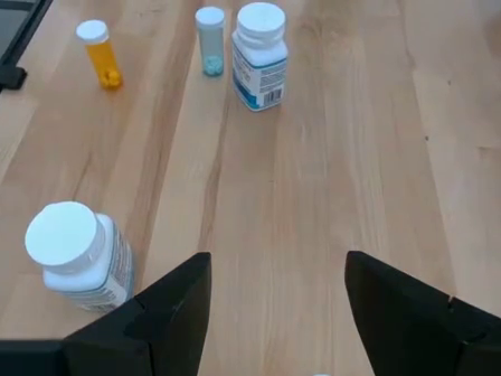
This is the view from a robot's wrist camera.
Measured sideways from the fingers, the position of the small orange pill bottle located at (93, 34) is 14.1 centimeters left.
Along the tool axis, the small orange pill bottle located at (93, 34) sits beyond the tool tip by 24.8 centimeters.
The up/down move of the end effector in its own frame that lines it up with the small orange pill bottle located at (93, 34) is 8.3 centimeters up.
